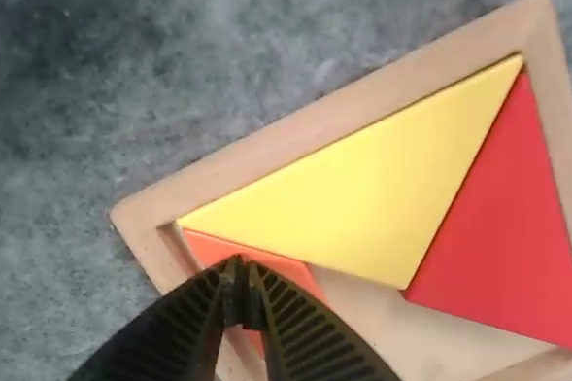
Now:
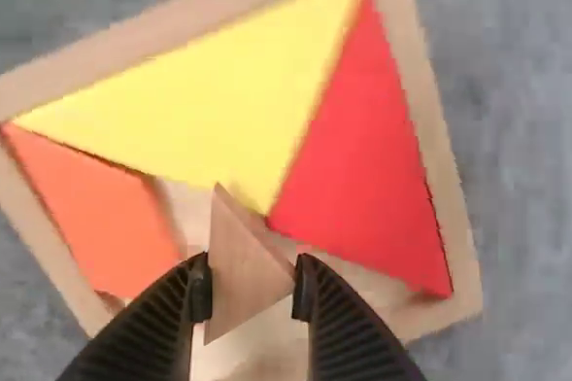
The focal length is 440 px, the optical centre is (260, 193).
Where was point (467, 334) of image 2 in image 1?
out of view
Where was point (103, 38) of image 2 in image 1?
[263, 140]
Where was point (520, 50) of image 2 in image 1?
out of view
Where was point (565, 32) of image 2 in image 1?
out of view
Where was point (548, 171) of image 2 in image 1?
out of view
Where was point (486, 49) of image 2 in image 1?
out of view
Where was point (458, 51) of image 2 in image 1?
out of view
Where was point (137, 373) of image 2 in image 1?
on the gripper
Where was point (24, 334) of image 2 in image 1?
out of view
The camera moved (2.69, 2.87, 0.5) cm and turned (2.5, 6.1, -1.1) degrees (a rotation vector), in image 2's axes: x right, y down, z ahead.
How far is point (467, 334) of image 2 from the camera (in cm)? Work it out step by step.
Same point in image 1: out of view, so can't triangulate
Depth ≈ 17.4 cm
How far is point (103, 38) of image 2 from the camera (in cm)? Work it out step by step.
Same point in image 1: (263, 140)
Lens distortion: small
Corrected for the turn = (263, 140) rotated by (-2.5, -6.1, 1.1) degrees = (217, 159)
Disparity in y = 159 - 38 = 121 px
Pixels from centre = 159 - 193 = -34 px
Depth = (focal length · move down - pixels from centre · move ahead) / disparity = (440 · 2.87 - (-34) · 0.5) / 121 = (1262.8 - (-17)) / 121 = 1279.8 / 121 = 10.6 cm
